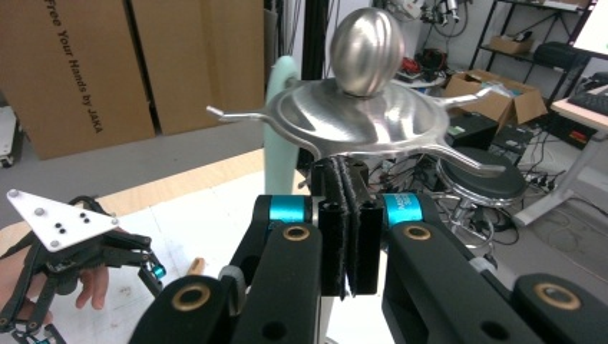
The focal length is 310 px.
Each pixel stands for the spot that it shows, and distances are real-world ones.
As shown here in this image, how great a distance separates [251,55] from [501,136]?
1574mm

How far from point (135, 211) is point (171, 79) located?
4.815ft

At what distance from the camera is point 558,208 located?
5.728 feet

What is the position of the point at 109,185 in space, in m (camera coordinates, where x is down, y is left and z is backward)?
(0.072, 1.032, -1.650)

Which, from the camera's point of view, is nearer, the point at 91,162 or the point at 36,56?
the point at 36,56

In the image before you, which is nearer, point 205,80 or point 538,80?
point 205,80

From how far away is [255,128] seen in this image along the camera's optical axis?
88.29 inches

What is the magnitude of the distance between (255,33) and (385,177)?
122.0 cm

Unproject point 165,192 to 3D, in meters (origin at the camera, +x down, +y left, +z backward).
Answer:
(0.046, 0.307, -0.692)

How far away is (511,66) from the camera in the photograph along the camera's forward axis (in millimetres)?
2775

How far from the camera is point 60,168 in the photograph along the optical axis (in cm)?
173.7

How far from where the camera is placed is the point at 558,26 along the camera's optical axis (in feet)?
8.12

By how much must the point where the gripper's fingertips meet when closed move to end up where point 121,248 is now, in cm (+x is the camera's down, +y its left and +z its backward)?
(8.2, 22.5, -25.4)

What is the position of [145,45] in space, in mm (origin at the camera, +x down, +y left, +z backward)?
(-700, 868, -1702)

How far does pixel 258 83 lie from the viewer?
221.7cm

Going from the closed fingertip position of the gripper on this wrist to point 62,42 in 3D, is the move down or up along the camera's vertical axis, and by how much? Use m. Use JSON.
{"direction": "up", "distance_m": 0.645}

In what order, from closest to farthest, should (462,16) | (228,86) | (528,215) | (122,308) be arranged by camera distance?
(122,308)
(528,215)
(228,86)
(462,16)

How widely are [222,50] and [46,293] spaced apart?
1.88 meters

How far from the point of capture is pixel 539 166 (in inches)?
82.51

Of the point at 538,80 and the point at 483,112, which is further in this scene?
the point at 538,80

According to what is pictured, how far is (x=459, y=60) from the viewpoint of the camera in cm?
307.6

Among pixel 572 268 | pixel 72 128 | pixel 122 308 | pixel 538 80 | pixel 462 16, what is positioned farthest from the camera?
pixel 462 16

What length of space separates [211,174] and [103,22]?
4.432 ft

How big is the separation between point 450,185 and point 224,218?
0.91m

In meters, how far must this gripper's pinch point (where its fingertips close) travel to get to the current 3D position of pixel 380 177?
1.77

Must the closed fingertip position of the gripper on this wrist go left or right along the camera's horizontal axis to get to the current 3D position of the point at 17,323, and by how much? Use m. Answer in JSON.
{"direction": "left", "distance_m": 0.272}

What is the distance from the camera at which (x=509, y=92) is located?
2.37 m
